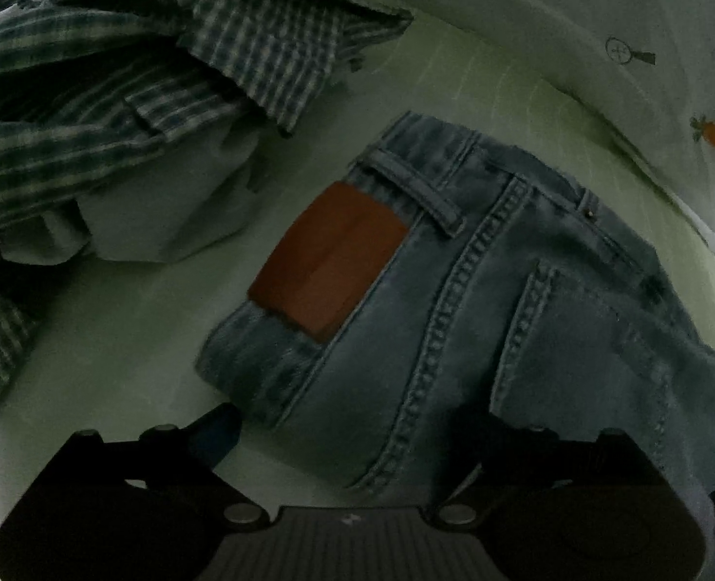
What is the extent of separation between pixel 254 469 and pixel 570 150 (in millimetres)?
391

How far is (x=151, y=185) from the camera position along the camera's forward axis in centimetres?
12.6

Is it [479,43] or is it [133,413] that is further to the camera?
[479,43]

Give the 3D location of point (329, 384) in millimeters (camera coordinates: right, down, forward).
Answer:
(-10, 34, 126)

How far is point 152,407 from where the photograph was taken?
14.4 cm

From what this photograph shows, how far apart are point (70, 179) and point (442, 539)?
5.33 inches

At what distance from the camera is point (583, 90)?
0.287 metres

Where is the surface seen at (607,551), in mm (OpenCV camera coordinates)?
(42, 42, 36)

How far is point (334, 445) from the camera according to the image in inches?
4.92

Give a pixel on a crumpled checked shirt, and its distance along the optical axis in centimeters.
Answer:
(106, 94), 9.7 centimeters

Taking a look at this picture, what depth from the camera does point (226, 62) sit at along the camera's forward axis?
0.406 feet

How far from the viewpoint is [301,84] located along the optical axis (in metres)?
0.169

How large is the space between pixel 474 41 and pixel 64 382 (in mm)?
459

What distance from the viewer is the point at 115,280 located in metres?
0.165

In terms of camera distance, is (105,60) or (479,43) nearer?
(105,60)

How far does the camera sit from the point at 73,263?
0.535 ft

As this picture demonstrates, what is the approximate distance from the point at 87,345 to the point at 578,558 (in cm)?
21.0

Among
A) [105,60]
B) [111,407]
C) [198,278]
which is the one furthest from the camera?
[198,278]
